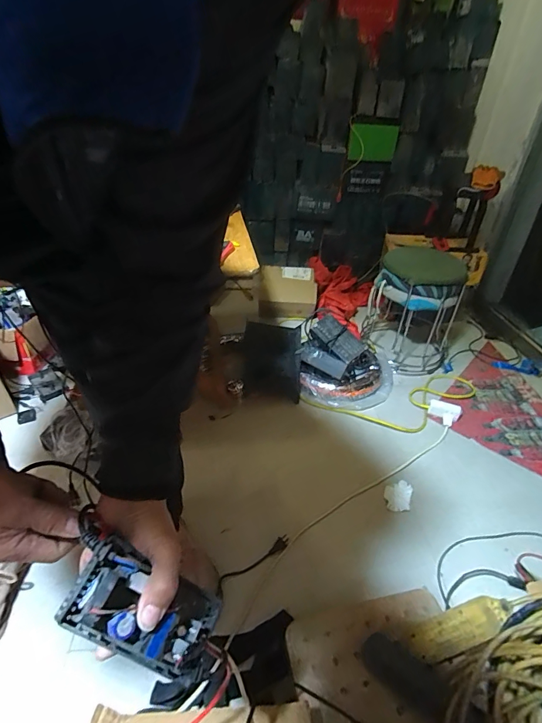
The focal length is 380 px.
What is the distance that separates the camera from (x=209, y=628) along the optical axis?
0.359 metres

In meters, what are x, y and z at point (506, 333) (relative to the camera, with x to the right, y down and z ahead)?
(1.028, -0.122, 1.649)

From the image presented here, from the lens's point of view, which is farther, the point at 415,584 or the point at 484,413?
the point at 484,413

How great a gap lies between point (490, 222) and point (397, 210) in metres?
0.392

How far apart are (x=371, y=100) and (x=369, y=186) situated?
0.333 m

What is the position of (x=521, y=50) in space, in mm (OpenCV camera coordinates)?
(884, -1095, 1331)

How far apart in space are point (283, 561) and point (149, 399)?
69.4 cm

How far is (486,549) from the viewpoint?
92.1 centimetres

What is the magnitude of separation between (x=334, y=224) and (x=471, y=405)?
109.7 cm

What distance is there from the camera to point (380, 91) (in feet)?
4.974

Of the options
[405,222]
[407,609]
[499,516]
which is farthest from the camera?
[405,222]

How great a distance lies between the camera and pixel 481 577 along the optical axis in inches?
34.01

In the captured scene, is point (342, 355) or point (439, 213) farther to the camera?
point (439, 213)

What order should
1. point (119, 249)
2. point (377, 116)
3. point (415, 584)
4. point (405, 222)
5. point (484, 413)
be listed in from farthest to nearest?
point (405, 222) > point (377, 116) > point (484, 413) > point (415, 584) > point (119, 249)

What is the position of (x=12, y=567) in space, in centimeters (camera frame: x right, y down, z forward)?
(-52.3, 41.7, 76.3)

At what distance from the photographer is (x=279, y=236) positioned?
193.0 centimetres

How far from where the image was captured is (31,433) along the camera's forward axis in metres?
1.202

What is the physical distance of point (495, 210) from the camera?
1570mm

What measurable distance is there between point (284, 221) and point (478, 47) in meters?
1.032

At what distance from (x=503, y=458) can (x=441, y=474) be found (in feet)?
0.700

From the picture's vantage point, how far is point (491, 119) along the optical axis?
4.896 feet

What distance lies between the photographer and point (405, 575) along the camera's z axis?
0.862m
